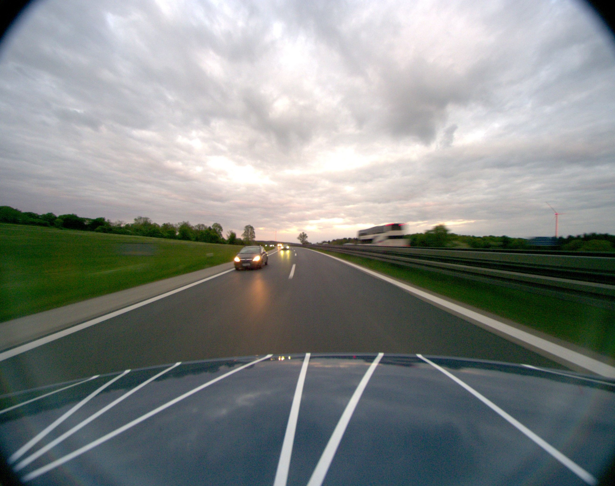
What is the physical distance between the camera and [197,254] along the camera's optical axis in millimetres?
33758

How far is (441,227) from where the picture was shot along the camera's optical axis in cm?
3539

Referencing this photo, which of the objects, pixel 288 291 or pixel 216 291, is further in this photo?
pixel 216 291

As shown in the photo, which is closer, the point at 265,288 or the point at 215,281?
the point at 265,288

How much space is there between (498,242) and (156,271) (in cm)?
2719

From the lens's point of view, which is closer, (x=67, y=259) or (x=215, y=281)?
(x=215, y=281)

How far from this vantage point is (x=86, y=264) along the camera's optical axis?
17190 mm

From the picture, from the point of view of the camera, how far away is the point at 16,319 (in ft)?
16.9

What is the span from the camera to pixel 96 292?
752 centimetres

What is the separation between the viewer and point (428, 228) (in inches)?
1419

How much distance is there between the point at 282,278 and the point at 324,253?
20.1 metres

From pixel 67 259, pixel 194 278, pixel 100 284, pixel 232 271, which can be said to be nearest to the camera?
pixel 100 284

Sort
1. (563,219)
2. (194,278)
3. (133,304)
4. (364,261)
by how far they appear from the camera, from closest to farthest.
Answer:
1. (133,304)
2. (194,278)
3. (364,261)
4. (563,219)

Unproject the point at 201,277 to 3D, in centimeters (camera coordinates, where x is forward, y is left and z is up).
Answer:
(1141, 567, -171)

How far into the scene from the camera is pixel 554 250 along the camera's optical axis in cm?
1790

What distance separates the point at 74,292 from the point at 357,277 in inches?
420

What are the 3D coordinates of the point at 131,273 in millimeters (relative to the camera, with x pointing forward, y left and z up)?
(10752, 8845, -1400)

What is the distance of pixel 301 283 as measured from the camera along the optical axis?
8796 millimetres

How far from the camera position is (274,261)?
19454 millimetres

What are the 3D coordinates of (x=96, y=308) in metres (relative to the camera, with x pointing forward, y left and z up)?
(6.14, 6.04, -1.78)

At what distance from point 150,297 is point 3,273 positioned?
13.6 meters

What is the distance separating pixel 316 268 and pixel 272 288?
18.8ft

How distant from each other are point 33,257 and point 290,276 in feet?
79.0
